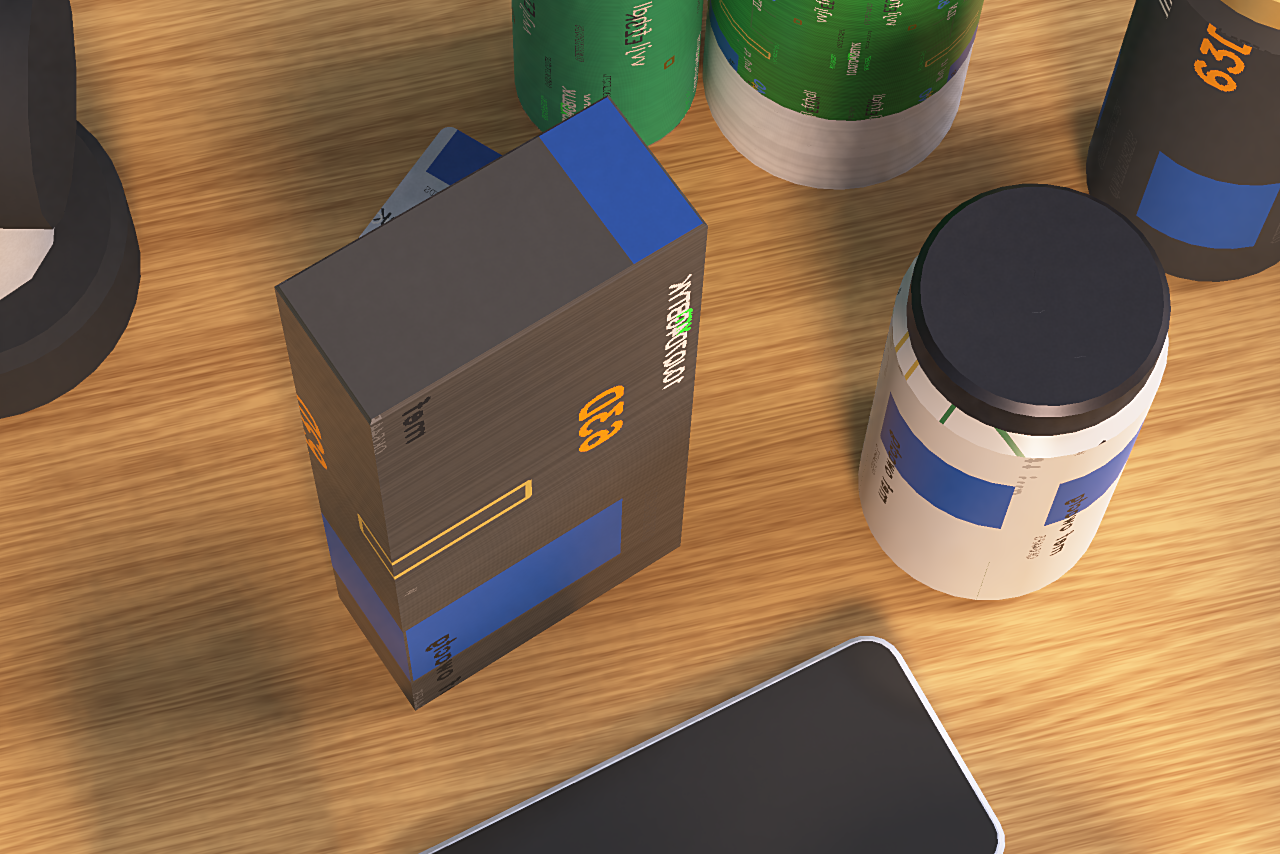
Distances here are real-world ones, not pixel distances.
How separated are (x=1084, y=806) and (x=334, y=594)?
0.680ft

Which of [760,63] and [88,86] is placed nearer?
[760,63]

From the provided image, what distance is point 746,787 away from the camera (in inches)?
30.79

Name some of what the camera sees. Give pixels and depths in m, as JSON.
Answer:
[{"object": "jar", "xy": [1012, 389], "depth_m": 0.702}]

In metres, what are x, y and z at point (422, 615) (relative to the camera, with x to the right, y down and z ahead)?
(-0.053, 0.046, 0.738)

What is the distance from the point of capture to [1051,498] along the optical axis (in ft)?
2.437

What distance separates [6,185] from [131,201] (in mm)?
132

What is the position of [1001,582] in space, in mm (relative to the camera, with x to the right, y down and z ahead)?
(95, 41, 794)

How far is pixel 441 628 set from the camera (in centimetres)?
75.5

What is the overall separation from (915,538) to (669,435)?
85 mm

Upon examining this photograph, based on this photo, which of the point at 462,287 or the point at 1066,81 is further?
the point at 1066,81

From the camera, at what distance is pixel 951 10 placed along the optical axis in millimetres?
789

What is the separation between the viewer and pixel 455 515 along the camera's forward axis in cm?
69.6

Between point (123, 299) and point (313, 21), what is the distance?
4.36 inches

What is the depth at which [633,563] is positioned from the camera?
80.5cm

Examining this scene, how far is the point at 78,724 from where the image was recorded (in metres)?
0.794

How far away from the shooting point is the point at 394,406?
625 millimetres

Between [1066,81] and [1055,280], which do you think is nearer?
[1055,280]
